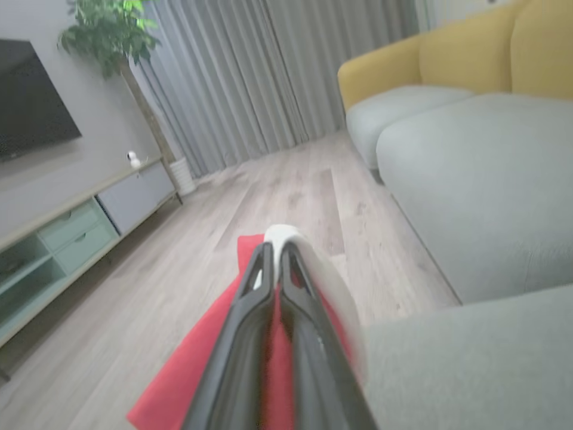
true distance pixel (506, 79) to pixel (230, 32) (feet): 9.1
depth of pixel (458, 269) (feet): 2.0
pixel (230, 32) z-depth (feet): 10.4
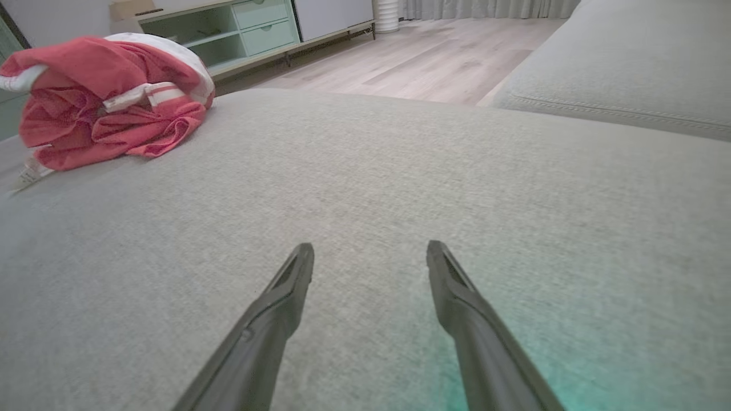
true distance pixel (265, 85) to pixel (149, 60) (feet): 6.0
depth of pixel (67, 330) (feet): 0.4
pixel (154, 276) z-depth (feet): 0.5
